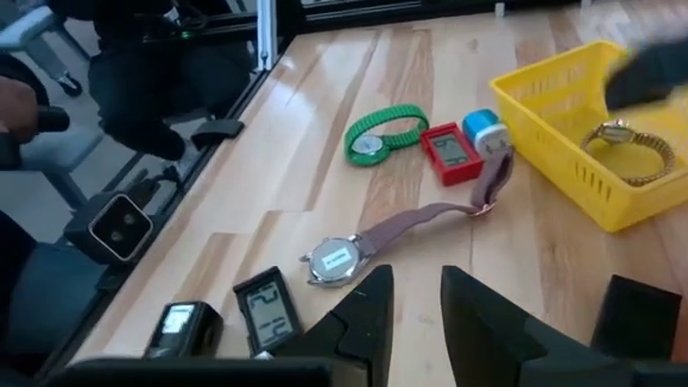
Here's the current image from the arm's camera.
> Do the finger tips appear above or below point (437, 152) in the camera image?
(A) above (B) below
B
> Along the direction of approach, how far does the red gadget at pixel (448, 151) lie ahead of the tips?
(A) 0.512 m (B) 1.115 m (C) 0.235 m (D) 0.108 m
C
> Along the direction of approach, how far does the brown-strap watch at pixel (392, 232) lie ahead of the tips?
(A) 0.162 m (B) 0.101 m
A
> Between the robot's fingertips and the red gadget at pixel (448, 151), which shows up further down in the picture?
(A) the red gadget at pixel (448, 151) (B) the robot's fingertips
B
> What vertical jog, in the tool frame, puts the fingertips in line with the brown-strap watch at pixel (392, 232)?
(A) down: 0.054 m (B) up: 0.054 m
A
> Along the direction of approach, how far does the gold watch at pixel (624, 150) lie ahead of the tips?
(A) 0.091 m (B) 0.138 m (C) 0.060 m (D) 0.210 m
D
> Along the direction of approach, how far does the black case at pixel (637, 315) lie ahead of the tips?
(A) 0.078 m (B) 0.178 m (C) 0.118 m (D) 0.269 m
A
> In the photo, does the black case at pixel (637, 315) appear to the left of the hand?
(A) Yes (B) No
B
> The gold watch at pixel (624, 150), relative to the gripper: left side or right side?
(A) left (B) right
B
